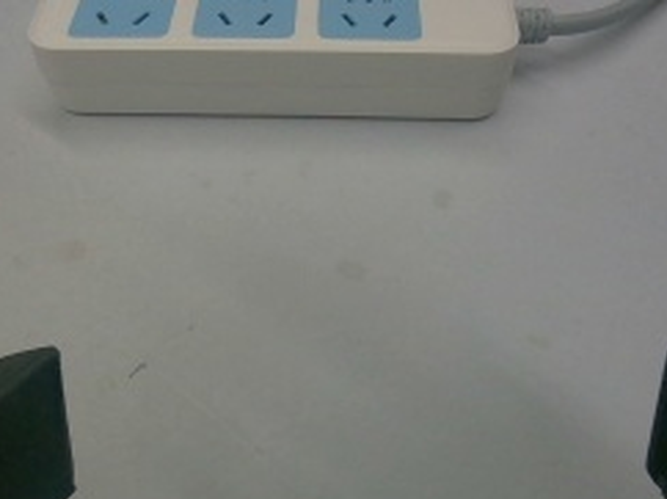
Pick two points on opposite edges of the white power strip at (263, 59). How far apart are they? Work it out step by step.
True size ~ 15.8 cm
Opposite edges: (37, 59), (514, 59)
Size in the image = 514 - 37 = 477 px
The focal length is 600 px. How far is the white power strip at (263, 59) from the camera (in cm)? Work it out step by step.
Distance = focal length * true size / size in the image = 600 * 15.8 / 477 = 19.9 cm
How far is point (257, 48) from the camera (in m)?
0.193
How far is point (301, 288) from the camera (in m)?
0.181
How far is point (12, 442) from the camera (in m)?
0.076
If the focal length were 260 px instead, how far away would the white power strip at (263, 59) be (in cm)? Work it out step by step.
Distance = focal length * true size / size in the image = 260 * 15.8 / 477 = 8.6 cm
